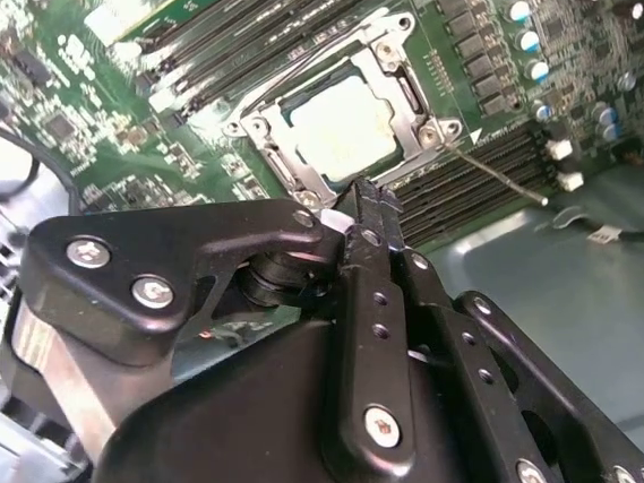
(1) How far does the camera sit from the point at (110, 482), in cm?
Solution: I'd say 5.0 cm.
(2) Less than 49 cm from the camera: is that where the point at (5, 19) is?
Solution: Yes.
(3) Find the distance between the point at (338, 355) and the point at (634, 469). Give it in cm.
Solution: Straight line: 6.0 cm.
